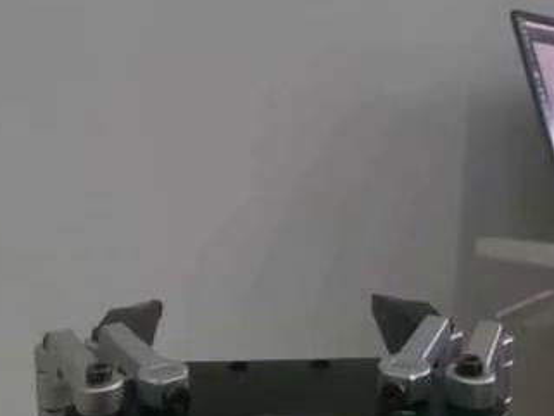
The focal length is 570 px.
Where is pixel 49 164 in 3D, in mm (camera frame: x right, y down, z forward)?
(-215, -41, 531)

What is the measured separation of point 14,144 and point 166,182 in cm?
14.5

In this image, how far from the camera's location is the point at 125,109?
1.798 feet

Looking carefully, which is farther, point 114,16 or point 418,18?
point 418,18

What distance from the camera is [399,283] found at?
25.14 inches

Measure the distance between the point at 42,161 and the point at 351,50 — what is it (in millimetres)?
338

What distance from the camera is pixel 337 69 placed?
2.009 ft

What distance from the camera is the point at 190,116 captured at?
0.57m

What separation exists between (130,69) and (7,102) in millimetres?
117

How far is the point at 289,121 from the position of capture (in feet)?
1.96

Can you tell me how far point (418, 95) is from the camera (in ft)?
2.10

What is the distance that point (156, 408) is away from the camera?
150 millimetres

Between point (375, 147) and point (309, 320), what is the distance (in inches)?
7.81

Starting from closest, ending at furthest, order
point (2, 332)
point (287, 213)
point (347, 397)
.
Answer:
point (347, 397) < point (2, 332) < point (287, 213)

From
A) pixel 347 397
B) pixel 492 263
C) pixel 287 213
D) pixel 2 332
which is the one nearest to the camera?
pixel 347 397

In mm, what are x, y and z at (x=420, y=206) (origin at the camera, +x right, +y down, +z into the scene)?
(159, -2, 644)

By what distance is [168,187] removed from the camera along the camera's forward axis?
0.56 meters

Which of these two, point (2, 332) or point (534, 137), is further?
point (534, 137)

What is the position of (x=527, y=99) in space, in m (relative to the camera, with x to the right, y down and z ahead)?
(0.296, -0.129, 0.683)

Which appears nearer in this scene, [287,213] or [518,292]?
[287,213]

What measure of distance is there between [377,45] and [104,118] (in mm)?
303

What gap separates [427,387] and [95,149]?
451 millimetres

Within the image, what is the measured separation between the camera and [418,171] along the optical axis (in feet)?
2.11
